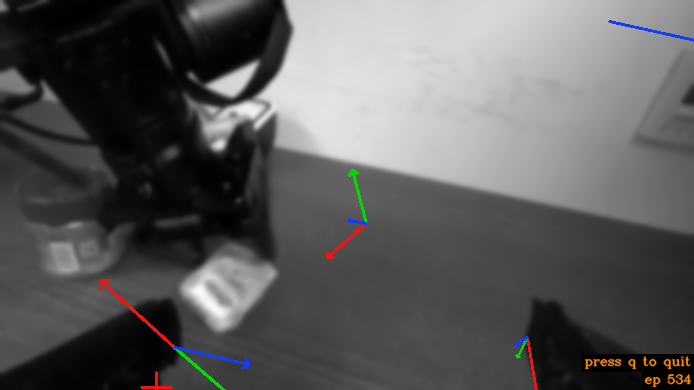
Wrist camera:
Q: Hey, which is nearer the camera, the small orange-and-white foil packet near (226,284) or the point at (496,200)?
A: the small orange-and-white foil packet near (226,284)
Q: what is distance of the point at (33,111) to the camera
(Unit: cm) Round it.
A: about 65 cm
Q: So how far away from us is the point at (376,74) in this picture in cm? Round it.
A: about 57 cm
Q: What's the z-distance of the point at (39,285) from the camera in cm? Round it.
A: about 31 cm
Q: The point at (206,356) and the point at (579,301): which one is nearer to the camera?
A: the point at (206,356)
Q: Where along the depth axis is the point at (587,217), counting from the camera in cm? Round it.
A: about 59 cm
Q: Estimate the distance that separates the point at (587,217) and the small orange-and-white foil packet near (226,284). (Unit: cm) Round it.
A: about 58 cm
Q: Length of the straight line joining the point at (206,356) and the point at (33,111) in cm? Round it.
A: about 67 cm
